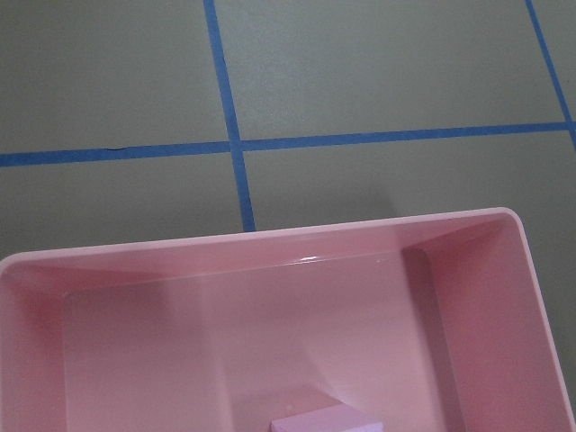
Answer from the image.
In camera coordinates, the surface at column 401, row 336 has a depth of 35.8 centimetres.
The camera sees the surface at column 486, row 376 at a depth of 33.2 centimetres.
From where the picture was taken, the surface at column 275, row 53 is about 39.4 centimetres away.
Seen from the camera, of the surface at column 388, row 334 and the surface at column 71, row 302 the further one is the surface at column 388, row 334.
